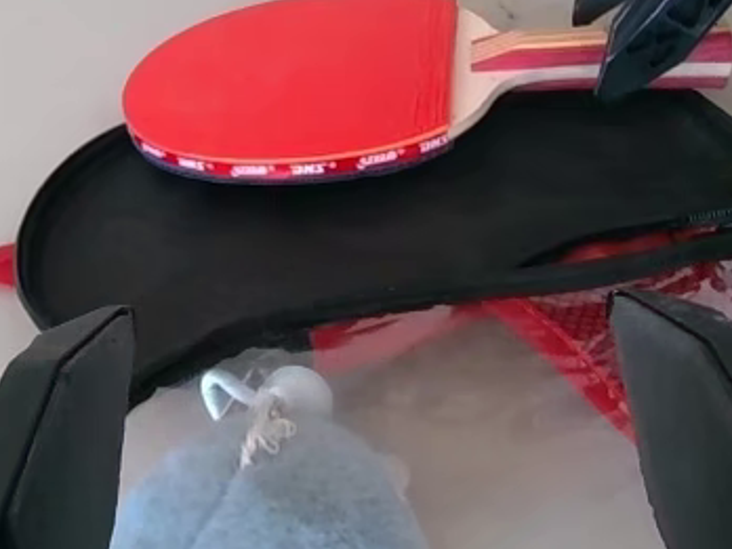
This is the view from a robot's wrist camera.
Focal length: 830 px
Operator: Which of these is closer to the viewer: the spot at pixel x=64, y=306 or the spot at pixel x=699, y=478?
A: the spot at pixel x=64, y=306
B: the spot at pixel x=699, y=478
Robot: B
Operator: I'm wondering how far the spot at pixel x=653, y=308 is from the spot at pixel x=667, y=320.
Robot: 0.5 cm
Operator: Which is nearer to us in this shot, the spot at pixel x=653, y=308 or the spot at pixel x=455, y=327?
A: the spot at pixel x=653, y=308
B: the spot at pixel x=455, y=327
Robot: A
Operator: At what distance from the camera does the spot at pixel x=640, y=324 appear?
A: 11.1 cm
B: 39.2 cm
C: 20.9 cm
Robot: A
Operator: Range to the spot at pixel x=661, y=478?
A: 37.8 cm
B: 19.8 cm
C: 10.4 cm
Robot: C
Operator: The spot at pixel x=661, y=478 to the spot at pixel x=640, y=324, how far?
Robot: 2.0 cm
